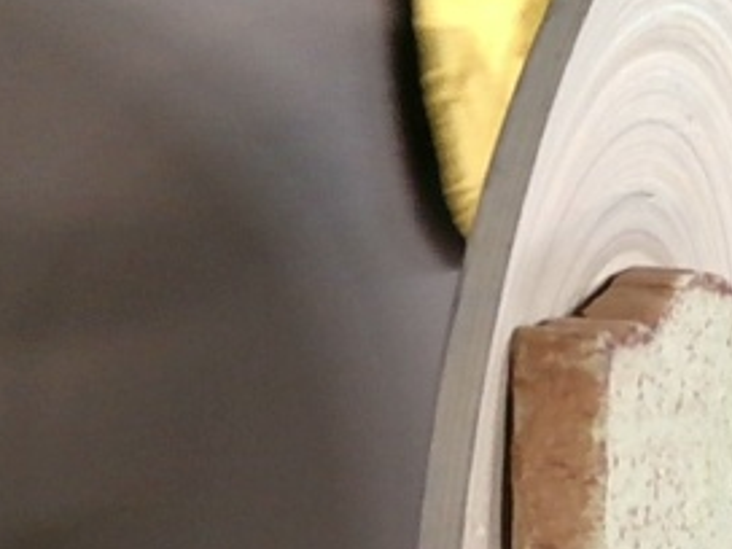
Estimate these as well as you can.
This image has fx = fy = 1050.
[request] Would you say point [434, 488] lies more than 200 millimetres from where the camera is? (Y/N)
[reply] N
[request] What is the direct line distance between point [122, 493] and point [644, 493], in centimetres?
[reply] They're about 16.1 centimetres apart.
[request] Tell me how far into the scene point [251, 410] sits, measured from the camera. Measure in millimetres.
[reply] About 345 millimetres.
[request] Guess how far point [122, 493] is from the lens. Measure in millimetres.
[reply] It's 303 millimetres away.
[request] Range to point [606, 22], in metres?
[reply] 0.191 metres, roughly.
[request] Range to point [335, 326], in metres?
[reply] It's about 0.378 metres away.
